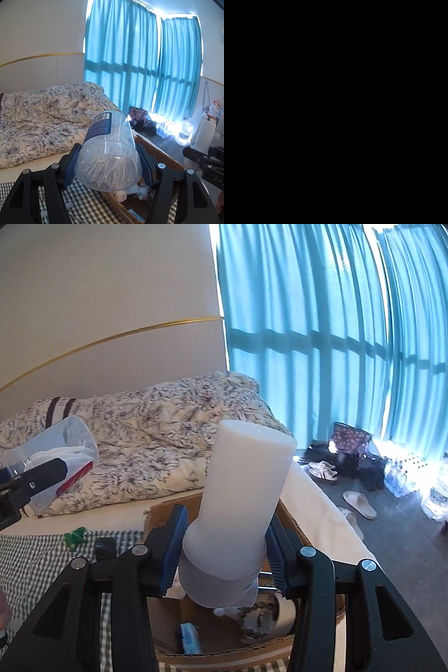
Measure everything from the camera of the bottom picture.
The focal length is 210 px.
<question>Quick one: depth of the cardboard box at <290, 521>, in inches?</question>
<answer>11.2 inches</answer>
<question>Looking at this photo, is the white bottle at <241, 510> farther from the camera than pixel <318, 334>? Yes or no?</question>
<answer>No</answer>
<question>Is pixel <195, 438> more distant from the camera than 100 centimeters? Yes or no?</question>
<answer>No</answer>
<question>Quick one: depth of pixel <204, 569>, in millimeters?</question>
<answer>83 millimeters</answer>
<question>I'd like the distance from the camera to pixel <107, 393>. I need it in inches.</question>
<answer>45.8 inches</answer>
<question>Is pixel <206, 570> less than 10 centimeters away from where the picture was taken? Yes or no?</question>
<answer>Yes</answer>
